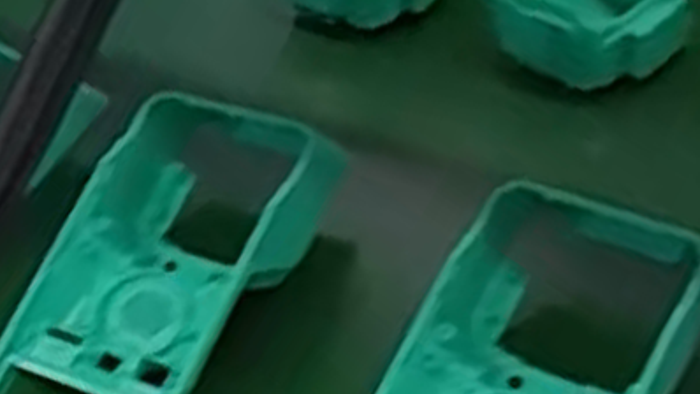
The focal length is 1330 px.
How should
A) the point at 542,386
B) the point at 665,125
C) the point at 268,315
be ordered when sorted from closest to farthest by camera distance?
the point at 542,386 → the point at 268,315 → the point at 665,125

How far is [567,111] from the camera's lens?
0.624 metres

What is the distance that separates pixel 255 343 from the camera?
53.5 cm

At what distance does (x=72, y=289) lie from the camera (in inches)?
20.52

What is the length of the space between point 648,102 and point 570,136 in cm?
4.0

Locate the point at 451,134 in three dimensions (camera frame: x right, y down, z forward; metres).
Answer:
(0.046, -0.029, 0.616)

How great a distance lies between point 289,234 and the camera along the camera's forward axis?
20.34 inches

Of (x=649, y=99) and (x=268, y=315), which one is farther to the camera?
(x=649, y=99)

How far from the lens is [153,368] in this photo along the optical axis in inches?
19.39

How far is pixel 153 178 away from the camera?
56.7 centimetres

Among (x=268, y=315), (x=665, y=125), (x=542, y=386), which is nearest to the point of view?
(x=542, y=386)

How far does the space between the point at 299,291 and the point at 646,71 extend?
0.191 meters

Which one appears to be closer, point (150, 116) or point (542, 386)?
point (542, 386)

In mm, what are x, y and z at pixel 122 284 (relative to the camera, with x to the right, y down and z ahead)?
(-91, 35, 525)

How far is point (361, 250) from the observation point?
571mm

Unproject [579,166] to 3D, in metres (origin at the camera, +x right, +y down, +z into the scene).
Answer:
(0.101, -0.013, 0.597)

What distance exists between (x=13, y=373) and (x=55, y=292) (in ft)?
0.121

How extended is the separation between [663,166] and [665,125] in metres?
0.027

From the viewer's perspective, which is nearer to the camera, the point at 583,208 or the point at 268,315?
the point at 583,208

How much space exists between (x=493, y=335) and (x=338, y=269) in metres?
0.085

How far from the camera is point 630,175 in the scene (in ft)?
1.927

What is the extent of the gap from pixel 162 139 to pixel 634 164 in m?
0.206

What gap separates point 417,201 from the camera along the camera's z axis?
589mm
